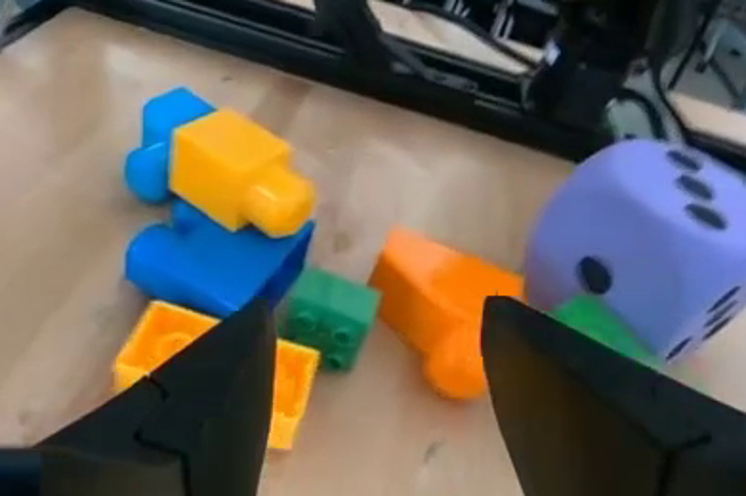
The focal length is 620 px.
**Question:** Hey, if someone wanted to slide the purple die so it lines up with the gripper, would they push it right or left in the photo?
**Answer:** left

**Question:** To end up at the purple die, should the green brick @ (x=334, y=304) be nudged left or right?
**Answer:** right

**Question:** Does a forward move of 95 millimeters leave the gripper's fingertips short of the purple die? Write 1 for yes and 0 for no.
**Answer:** 1

